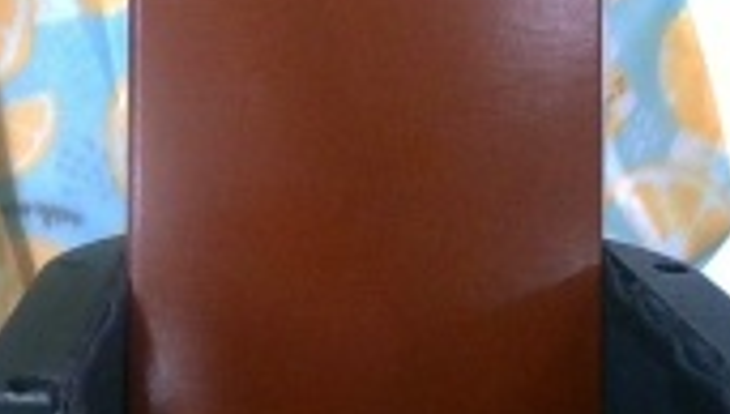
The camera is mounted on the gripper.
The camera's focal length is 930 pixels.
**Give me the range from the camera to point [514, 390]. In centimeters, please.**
9.1 centimeters

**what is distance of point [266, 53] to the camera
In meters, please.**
0.091 meters

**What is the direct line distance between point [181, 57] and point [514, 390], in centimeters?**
4.6 centimeters

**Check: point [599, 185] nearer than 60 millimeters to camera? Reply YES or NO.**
NO

